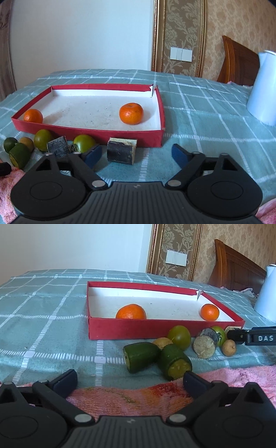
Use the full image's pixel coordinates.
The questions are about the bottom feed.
### Please compute the straight-line distance between the pink towel at (126, 396) and the teal checked cloth at (26, 317). Reply in plain English.
It comes to 9.2in.

### Work out how far the teal checked cloth at (26, 317) is from the camera's viewpoint. Reply in plain English.
That's 9.4in.

### how far away is the pink towel at (126, 396) from the camera in this shot
Reply in plain English.
Around 5.1in.

### camera to the shallow red box at (134, 329) distance pls
Reply in plain English.
It's roughly 8.7in from the lens.

### What's the z-distance of the spot at pixel (257, 349) from the camera? Reply in plain English.
About 10.4in.

### Tell which is farther away: the spot at pixel (76, 314) or the spot at pixel (173, 373). Reply in plain English.
I'd go with the spot at pixel (76, 314).

### So which is further, the spot at pixel (46, 339) or the spot at pixel (249, 237)? Reply in plain English.
The spot at pixel (249, 237) is farther.

### What's the distance to the spot at pixel (161, 372) from the camera position? Reply in plain English.
That's 7.1in.

